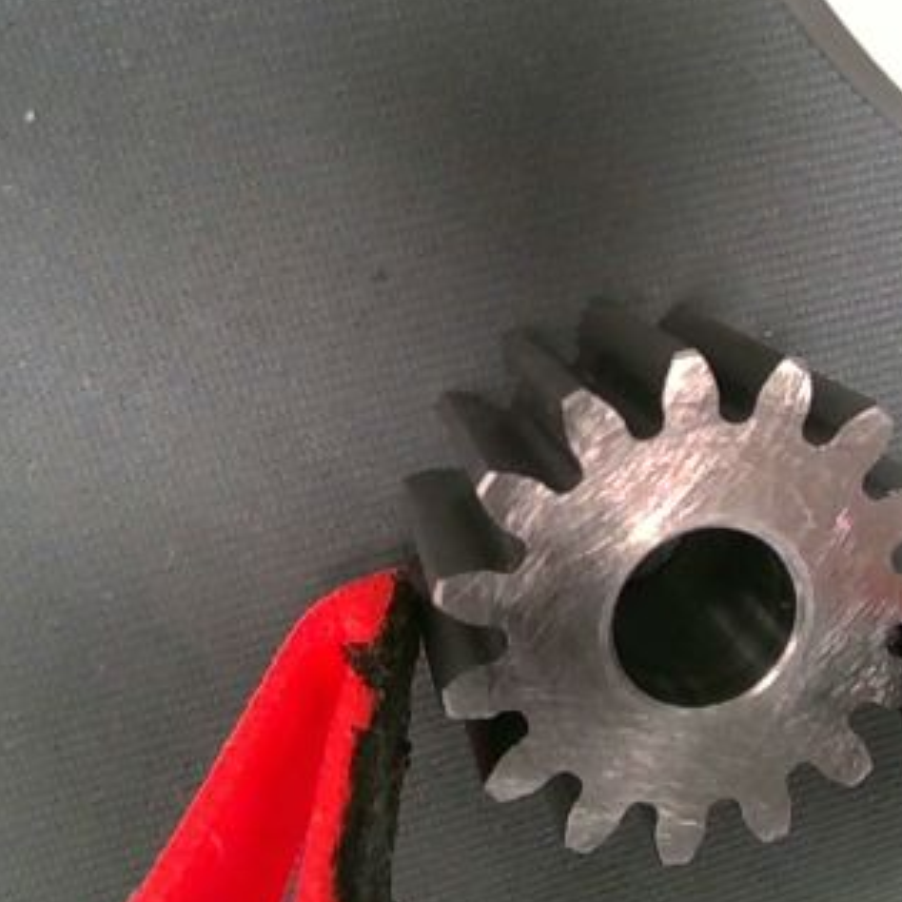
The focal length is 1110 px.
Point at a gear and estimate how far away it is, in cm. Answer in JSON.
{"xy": [657, 652], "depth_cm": 8.9}
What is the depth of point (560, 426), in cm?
7.9
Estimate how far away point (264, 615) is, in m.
0.098
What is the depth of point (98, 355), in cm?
9.1
